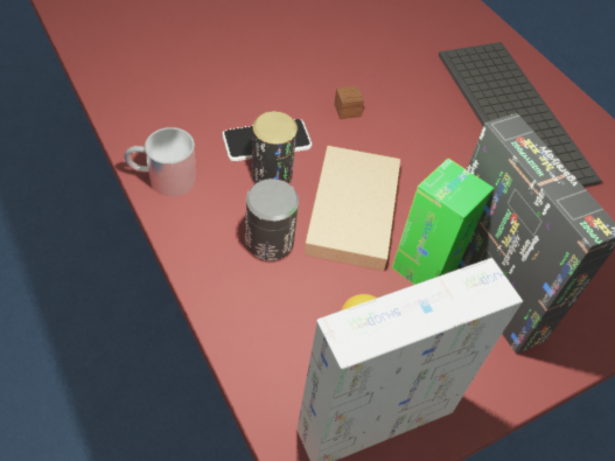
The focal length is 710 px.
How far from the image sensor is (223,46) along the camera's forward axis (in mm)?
1327

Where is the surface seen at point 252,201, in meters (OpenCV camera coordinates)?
(-0.076, -0.041, 0.975)

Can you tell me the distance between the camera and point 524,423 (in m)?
0.949

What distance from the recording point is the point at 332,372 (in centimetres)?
68.4

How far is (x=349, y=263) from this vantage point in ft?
3.470

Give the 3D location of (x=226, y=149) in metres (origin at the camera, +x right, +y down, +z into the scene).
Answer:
(-0.135, -0.134, 1.166)

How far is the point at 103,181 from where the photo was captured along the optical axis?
7.502 ft

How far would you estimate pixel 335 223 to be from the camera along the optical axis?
41.76 inches

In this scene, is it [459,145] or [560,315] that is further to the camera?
[459,145]

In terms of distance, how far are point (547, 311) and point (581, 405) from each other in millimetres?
1218

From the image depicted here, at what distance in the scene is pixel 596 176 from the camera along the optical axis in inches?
46.61

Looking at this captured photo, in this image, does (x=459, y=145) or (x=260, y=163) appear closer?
(x=260, y=163)

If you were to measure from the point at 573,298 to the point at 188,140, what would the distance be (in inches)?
23.21

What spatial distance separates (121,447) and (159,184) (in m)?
0.973

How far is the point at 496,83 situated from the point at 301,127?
376 millimetres

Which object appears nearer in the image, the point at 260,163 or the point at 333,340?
the point at 333,340

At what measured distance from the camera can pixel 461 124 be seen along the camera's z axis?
1.251m
